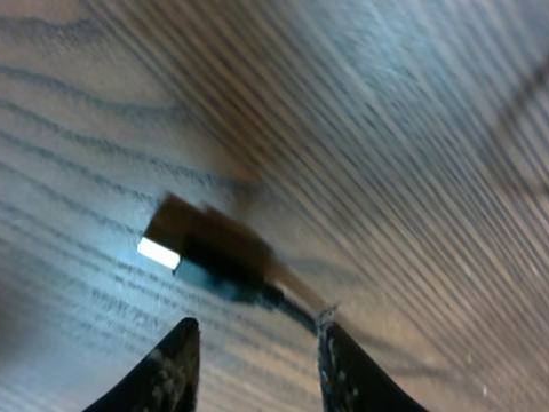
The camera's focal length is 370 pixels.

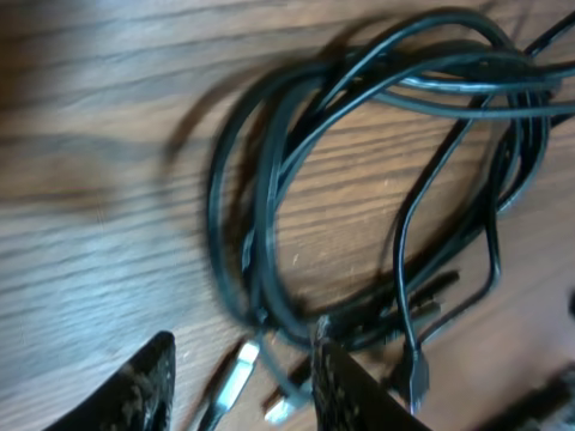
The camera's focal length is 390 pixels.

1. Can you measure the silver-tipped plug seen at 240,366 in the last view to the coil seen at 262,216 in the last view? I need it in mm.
73 millimetres.
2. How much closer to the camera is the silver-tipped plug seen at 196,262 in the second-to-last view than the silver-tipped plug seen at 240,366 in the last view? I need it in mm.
39 millimetres.
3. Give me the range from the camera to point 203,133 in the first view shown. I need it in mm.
107 millimetres.
